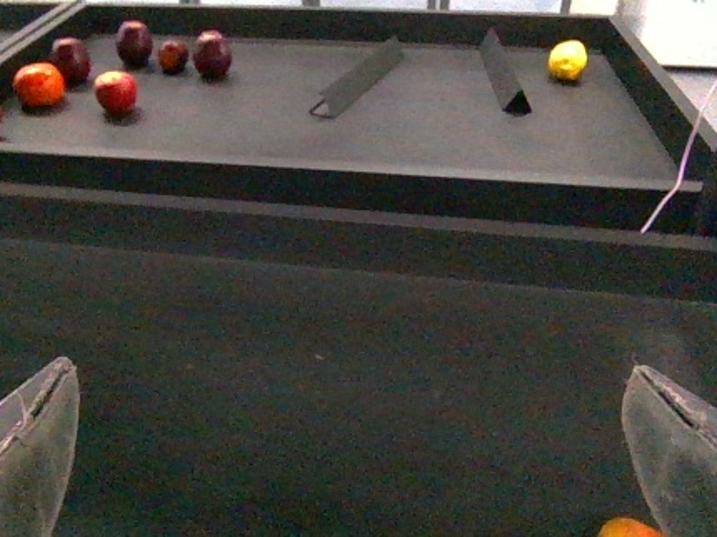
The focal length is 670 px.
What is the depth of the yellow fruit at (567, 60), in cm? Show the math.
Real size ≈ 8.2 cm
Endpoints: (567, 40), (567, 84)
Size in pixels = 84 − 40 = 44 px
Depth = focal length × real size ÷ size in pixels = 670 × 8.2 ÷ 44 = 124.9 cm
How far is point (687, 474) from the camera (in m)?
0.09
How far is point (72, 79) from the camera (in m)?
1.32
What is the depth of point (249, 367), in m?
0.68
